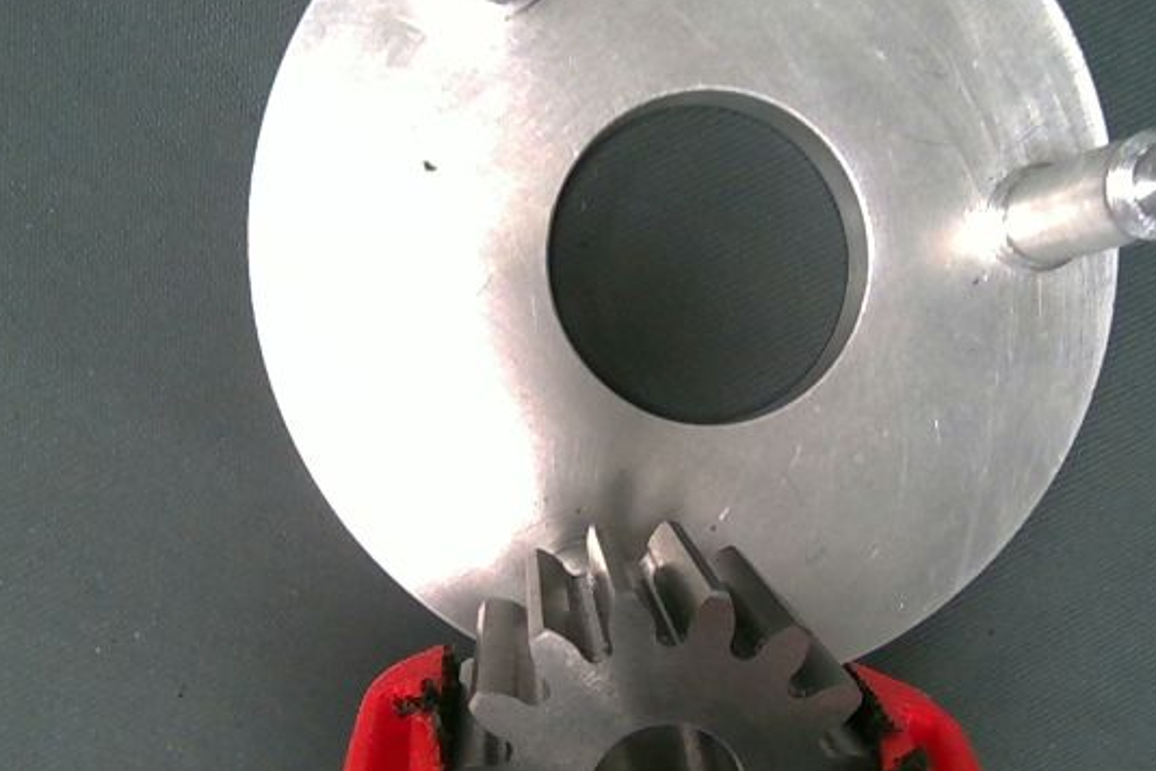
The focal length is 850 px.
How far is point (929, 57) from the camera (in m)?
0.125
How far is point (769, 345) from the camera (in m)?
0.135
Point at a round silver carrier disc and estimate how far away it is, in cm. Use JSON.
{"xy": [438, 109], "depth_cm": 11.8}
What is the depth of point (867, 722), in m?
0.083
